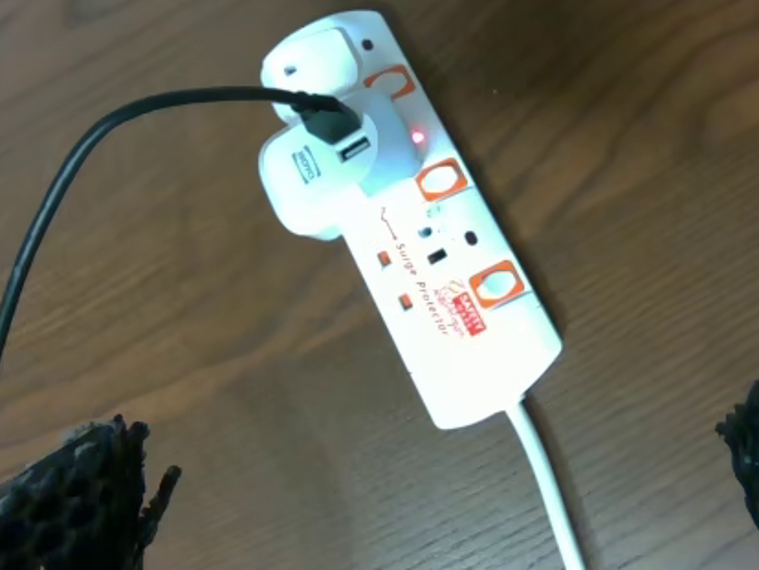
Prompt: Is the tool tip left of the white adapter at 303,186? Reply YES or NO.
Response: NO

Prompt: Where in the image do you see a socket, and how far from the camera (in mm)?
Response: 450,285, 264 mm

